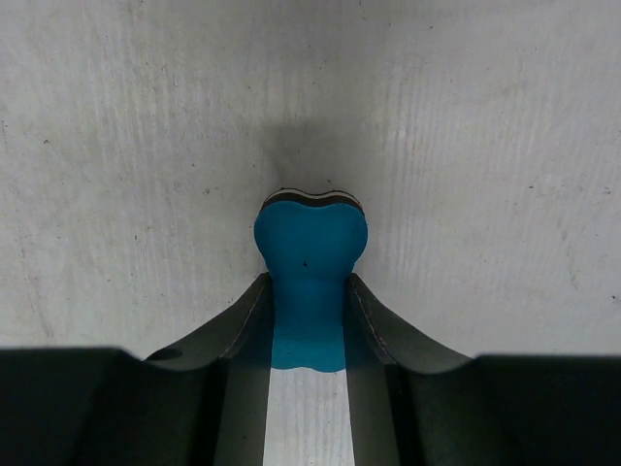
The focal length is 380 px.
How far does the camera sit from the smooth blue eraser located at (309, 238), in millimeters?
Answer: 130
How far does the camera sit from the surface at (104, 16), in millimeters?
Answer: 131
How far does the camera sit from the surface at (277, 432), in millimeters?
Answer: 201
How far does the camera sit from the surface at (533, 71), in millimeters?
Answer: 131
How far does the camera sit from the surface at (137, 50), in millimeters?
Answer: 135
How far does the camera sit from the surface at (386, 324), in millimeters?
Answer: 93
